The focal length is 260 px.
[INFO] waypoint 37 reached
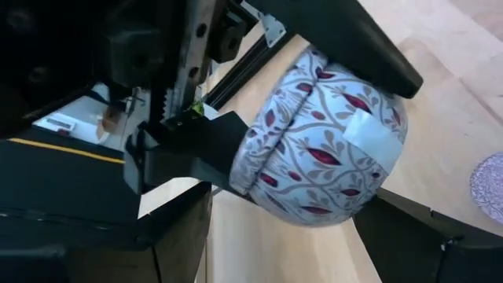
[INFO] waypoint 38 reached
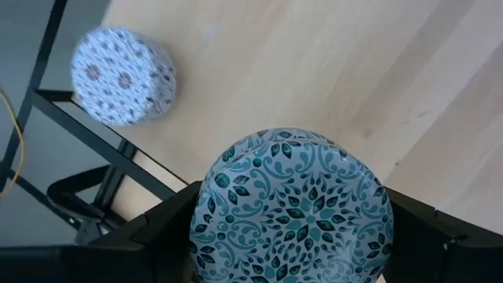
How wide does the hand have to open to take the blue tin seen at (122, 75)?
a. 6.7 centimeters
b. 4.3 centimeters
a
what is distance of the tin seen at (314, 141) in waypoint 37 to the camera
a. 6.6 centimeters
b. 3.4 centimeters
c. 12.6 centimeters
a
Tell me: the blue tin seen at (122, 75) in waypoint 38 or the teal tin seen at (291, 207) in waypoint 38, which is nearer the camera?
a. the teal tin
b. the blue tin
a
